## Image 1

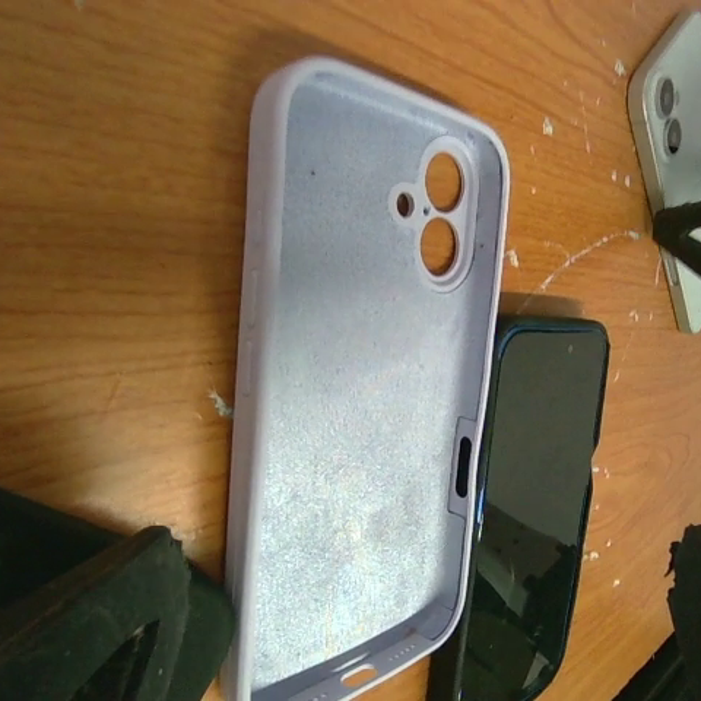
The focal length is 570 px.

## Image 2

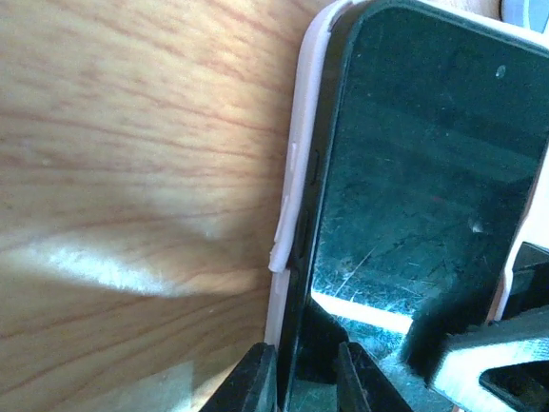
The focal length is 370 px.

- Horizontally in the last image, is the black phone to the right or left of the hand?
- Right
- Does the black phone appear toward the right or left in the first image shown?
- Right
